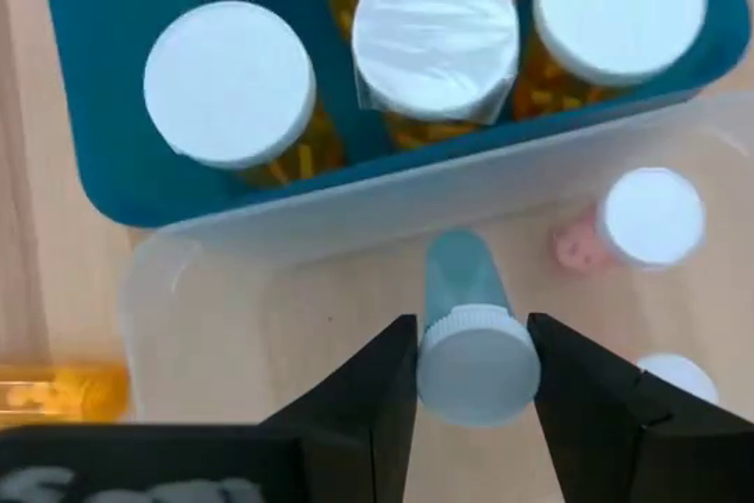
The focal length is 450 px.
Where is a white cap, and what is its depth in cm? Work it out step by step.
Pixel: (231, 81)
Edges: (154, 123), (304, 48)
Apparent size = sqrt((304 - 154)**2 + (123 - 48)**2) = 168 px
Real size ~ 4.4 cm
Depth = focal length * real size / apparent size = 450 * 4.4 / 168 = 11.8 cm
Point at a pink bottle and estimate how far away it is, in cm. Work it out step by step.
Pixel: (637, 229)
Edges: (625, 175), (631, 265)
Apparent size = sqrt((631 - 625)**2 + (265 - 175)**2) = 90 px
Real size ~ 2.4 cm
Depth = focal length * real size / apparent size = 450 * 2.4 / 90 = 12.0 cm
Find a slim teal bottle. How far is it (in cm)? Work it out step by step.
Pixel: (478, 361)
Edges: (426, 327), (524, 327)
Apparent size = 524 - 426 = 98 px
Real size ~ 2.0 cm
Depth = focal length * real size / apparent size = 450 * 2.0 / 98 = 9.2 cm
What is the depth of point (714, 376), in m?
0.173
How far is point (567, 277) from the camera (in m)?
0.179
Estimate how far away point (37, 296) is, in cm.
18.1
